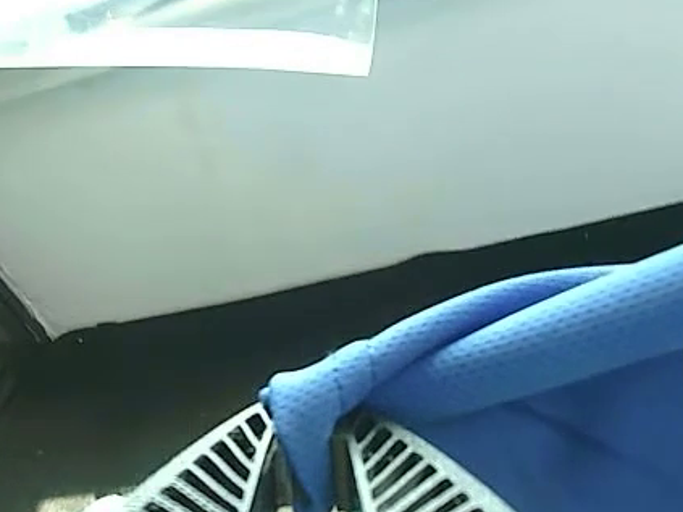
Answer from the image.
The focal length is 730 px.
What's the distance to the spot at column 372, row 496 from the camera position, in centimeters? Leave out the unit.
10.1

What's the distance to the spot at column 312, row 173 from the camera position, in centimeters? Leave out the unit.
58.6

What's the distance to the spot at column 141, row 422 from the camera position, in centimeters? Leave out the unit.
62.3

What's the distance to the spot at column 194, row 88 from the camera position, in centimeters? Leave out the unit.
55.4

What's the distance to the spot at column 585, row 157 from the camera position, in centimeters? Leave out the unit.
54.2

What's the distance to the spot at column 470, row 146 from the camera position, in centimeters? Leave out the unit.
55.0

